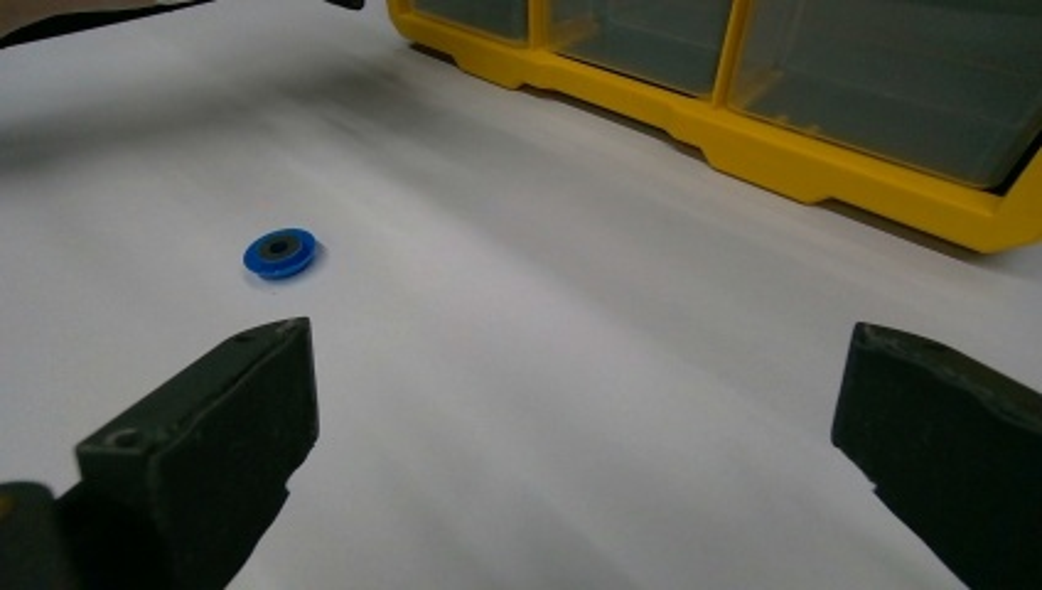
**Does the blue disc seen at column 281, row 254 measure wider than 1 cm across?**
Yes

